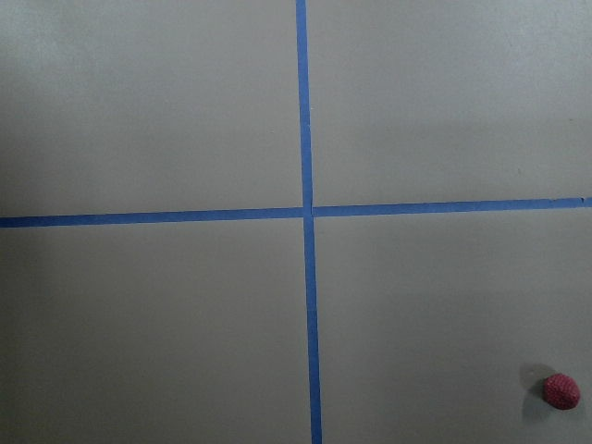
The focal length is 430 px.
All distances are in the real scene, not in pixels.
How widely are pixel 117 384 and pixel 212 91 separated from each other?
0.971 ft

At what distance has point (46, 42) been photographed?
1.387 ft

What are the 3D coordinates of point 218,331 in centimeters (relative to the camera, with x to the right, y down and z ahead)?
(-7.4, 10.2, 41.0)

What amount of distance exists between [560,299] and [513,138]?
0.160 m

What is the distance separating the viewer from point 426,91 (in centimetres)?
41.8

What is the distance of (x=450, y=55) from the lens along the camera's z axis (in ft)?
1.376

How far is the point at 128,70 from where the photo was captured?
42.1cm

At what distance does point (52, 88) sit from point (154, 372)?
0.294m

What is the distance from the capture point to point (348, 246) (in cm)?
41.3

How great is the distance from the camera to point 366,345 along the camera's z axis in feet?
1.341

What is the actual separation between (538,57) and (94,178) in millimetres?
448

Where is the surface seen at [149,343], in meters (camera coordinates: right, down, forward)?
(-0.140, 0.114, 0.410)

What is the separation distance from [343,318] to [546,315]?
0.193m

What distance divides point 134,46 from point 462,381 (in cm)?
45.2

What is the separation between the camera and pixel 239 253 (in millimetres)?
413

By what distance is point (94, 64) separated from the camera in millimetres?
422

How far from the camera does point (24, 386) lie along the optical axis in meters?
0.410

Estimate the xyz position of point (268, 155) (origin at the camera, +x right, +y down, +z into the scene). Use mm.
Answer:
(-27, -67, 417)
